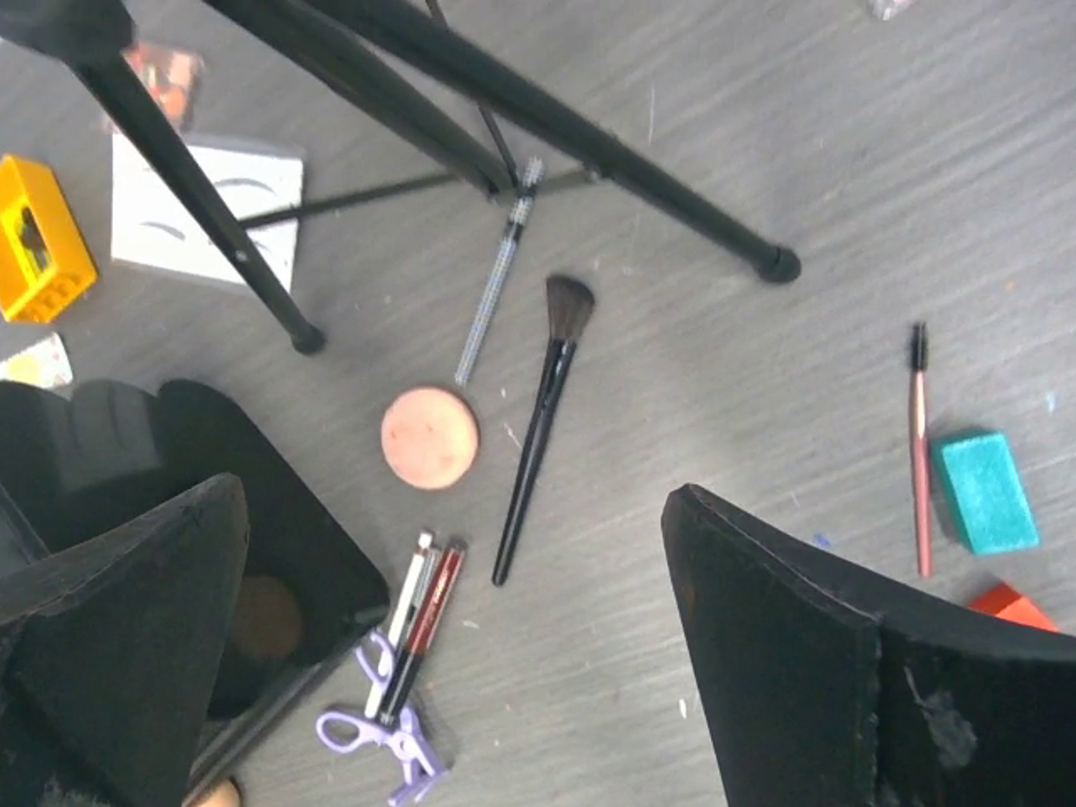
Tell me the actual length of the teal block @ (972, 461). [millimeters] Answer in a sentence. Measured end to end, the teal block @ (972, 461) is approximately 52 millimeters.
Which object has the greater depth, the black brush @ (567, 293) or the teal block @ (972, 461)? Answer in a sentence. In this photo, of the black brush @ (567, 293) and the teal block @ (972, 461), the more distant one is the black brush.
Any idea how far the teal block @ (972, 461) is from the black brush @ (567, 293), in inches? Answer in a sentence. In the real scene, the teal block @ (972, 461) and the black brush @ (567, 293) are separated by 7.9 inches, point to point.
